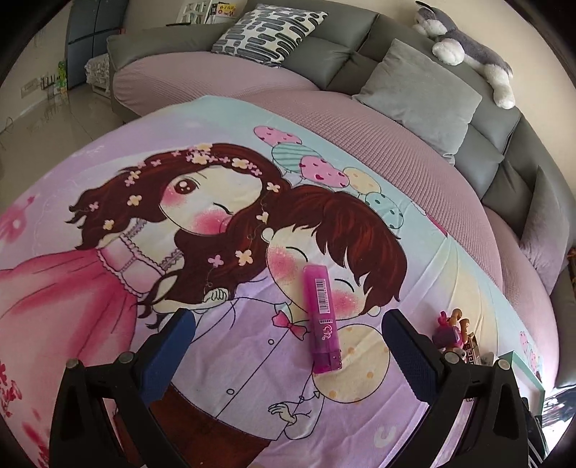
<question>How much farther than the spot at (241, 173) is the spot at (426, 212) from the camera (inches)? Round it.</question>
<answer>4 inches.</answer>
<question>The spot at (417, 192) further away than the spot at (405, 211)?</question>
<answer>Yes.</answer>
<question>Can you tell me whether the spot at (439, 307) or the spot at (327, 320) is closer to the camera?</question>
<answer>The spot at (327, 320).</answer>
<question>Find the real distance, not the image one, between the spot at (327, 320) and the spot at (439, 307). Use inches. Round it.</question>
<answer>6 inches.</answer>
